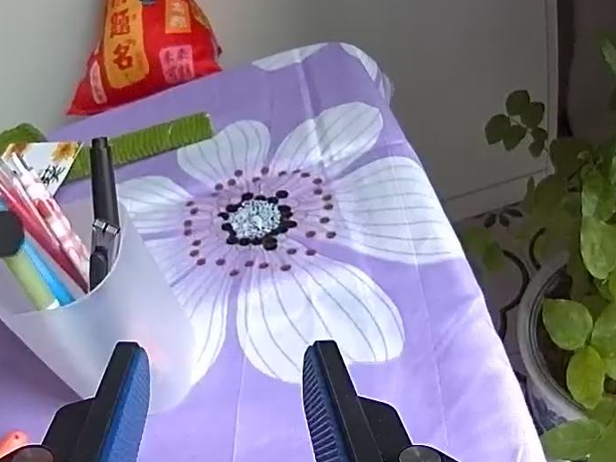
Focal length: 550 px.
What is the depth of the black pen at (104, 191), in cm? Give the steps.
Real span ≈ 5.9 cm
Edges: (104, 138), (104, 277)
Apparent span = 277 − 138 = 139 px
Depth = focal length × real span ÷ apparent span = 550 × 5.9 ÷ 139 = 23.3 cm
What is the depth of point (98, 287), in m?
0.213
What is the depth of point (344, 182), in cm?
34.8
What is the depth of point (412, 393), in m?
0.231
